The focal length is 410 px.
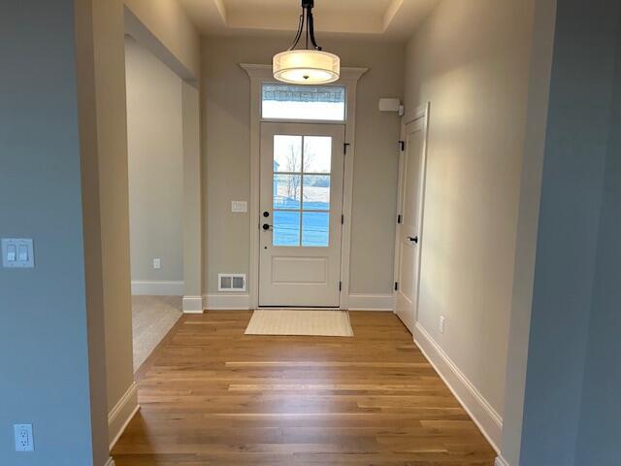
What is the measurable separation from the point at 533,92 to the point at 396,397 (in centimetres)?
205

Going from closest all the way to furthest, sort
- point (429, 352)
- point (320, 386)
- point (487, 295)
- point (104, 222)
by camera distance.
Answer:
point (104, 222)
point (487, 295)
point (320, 386)
point (429, 352)

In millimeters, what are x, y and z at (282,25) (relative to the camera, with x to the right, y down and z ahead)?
(-275, -2059, 4066)

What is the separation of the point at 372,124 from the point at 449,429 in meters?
3.14

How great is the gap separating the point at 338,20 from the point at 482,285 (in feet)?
9.85

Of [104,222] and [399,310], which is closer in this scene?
[104,222]

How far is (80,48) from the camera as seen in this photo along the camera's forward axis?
159 cm

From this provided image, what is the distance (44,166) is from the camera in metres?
1.59

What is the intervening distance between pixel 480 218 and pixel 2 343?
99.3 inches

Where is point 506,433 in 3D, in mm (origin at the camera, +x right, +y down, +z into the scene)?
(929, 947, 1935)

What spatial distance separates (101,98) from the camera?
207cm

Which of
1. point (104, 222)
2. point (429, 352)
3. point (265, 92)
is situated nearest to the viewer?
point (104, 222)

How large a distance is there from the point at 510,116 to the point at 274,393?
2244 millimetres

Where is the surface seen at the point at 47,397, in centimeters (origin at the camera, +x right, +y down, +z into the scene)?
(-110, 69, 171)

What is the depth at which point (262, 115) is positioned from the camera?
14.5ft

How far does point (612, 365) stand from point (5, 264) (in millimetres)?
2576

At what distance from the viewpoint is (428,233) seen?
3.55m

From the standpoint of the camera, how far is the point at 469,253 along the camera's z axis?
8.86 ft

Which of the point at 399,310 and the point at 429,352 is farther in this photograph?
the point at 399,310

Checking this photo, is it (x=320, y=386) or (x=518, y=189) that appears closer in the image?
(x=518, y=189)

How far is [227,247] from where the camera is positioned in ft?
14.9

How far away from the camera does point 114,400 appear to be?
227 cm

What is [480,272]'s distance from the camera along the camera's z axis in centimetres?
253
